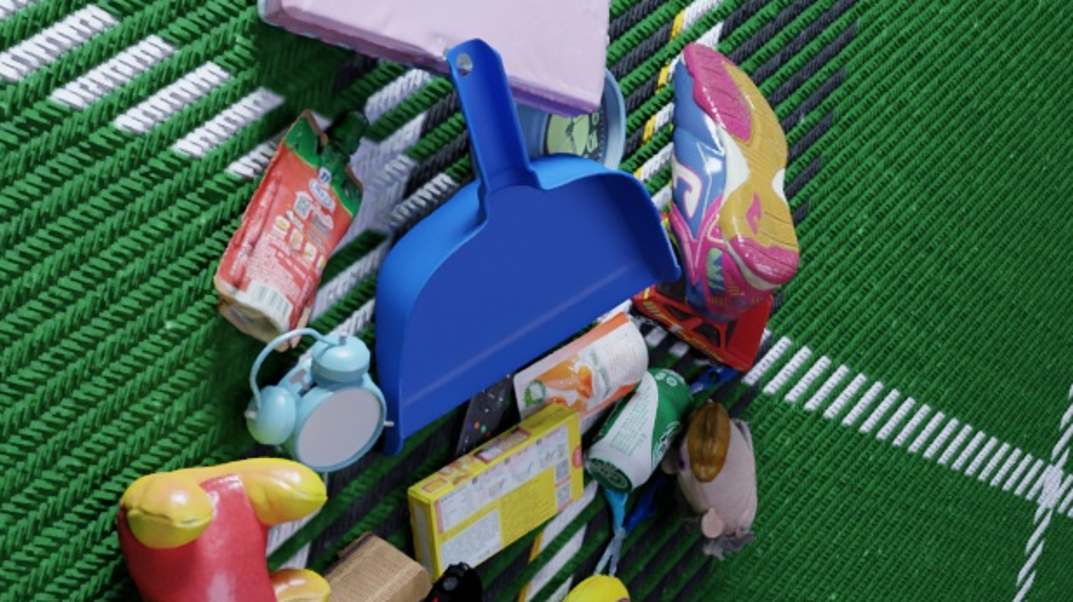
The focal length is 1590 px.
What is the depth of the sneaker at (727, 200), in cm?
119.2
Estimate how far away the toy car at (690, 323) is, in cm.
129.1
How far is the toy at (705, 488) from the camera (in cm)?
130.7
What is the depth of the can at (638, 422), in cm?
126.1
